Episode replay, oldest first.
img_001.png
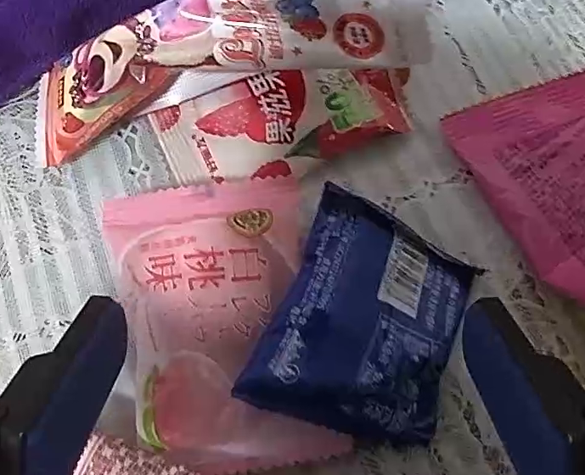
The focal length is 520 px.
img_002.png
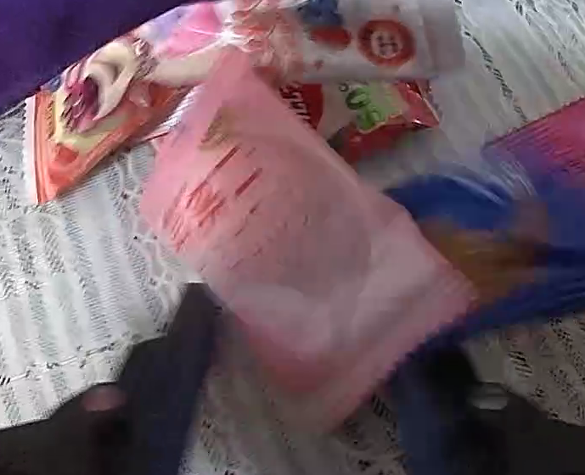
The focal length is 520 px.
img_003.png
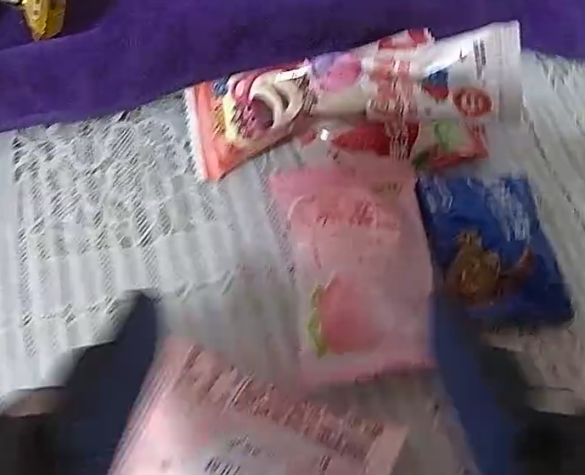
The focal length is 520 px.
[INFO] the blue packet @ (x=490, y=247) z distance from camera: 0.177 m
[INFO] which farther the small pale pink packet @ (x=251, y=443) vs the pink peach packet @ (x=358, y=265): the pink peach packet
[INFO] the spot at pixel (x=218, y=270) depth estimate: 0.177 m
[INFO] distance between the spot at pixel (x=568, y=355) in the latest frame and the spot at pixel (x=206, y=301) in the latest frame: 0.134 m
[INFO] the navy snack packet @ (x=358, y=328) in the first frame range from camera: 0.125 m
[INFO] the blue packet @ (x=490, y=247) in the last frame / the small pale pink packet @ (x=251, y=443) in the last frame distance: 0.105 m
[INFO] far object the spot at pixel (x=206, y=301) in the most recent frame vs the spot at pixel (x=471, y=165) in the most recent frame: the spot at pixel (x=471, y=165) in the most recent frame
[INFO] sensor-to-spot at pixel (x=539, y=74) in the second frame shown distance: 0.161 m
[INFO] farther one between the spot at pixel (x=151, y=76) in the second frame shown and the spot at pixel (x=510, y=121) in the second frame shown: the spot at pixel (x=510, y=121) in the second frame shown
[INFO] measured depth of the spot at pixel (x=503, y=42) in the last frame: 0.151 m
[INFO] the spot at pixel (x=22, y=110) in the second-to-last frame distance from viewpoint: 0.143 m
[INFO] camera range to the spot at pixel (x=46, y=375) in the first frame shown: 0.084 m
